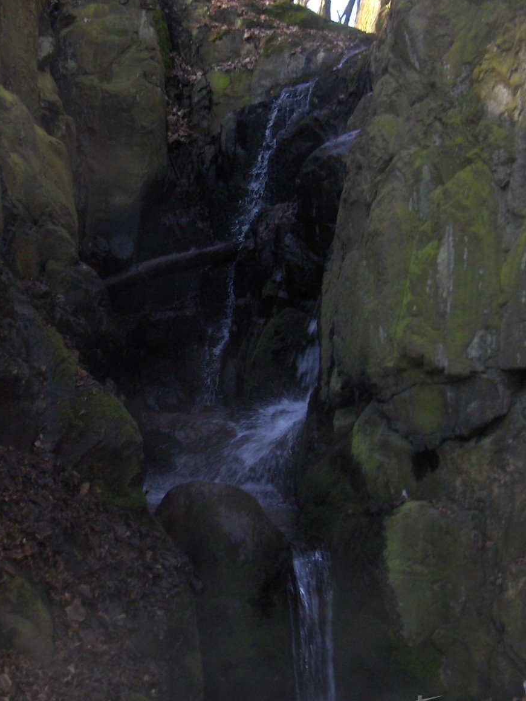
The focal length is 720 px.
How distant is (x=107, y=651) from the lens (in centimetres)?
534

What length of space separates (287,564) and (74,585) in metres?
2.46

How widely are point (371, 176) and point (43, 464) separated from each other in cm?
476

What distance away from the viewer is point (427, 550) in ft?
22.1

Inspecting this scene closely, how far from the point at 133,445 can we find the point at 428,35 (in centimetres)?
525

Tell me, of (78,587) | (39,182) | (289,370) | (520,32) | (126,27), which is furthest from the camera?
(126,27)

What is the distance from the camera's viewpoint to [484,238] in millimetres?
6841

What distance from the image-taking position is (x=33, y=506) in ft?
19.4

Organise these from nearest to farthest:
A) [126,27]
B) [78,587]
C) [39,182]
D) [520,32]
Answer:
[78,587], [520,32], [39,182], [126,27]

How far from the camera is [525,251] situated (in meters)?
6.54

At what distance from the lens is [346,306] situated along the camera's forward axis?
8.32 metres

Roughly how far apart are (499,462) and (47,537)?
398 cm

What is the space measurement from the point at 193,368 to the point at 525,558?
8.37 m

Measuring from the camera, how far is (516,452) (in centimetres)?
651

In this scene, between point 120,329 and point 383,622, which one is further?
point 120,329

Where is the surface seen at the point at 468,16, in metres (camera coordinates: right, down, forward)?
(2.07, -3.38, 7.33)

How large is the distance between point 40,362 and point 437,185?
4.33 metres

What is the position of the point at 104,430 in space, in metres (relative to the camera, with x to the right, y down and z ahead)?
(-1.59, 0.80, 7.15)

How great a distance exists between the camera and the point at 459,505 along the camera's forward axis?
6817mm

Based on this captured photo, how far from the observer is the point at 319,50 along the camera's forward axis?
15237 mm

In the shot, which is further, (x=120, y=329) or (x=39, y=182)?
(x=120, y=329)

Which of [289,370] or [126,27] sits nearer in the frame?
[289,370]

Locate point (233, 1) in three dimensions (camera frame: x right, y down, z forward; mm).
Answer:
(-694, -8060, 16476)
